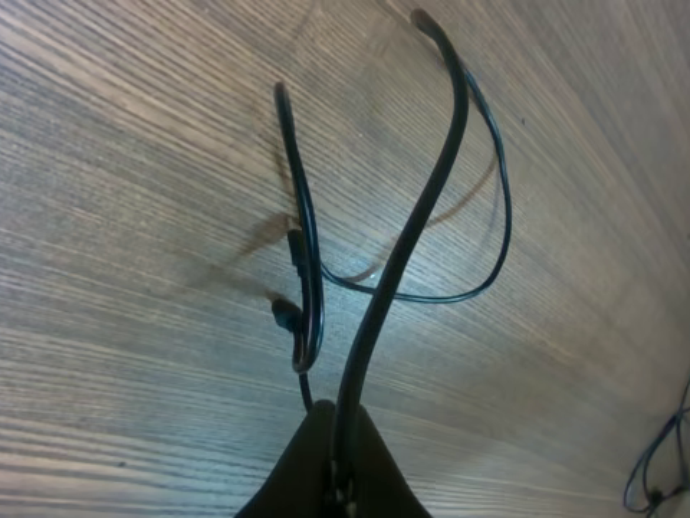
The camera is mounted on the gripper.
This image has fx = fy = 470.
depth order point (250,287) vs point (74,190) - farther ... Point (250,287)
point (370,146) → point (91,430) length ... 0.18 m
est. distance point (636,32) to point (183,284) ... 0.33 m
